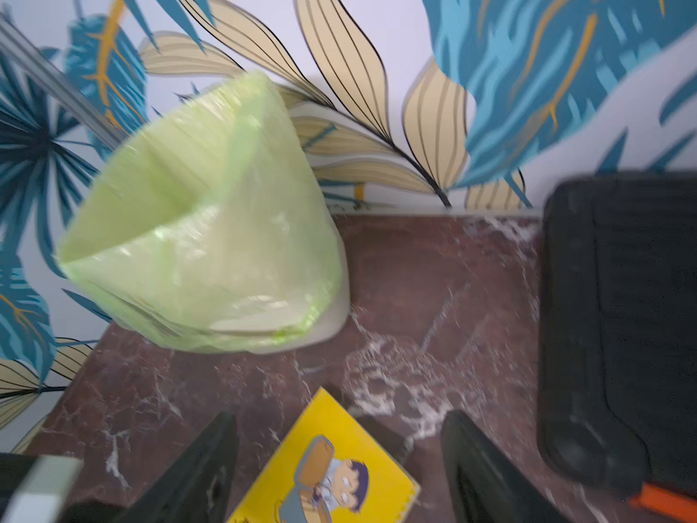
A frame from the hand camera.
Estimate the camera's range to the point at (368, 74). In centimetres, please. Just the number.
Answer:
35.9
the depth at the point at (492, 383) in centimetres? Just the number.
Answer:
32.6
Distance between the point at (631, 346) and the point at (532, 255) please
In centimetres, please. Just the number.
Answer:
15.9
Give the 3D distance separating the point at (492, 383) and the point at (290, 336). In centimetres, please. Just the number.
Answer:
22.5
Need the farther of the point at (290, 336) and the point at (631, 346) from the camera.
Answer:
point at (290, 336)
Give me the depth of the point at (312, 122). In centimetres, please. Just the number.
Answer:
44.1
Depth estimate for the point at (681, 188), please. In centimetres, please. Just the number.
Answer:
28.6
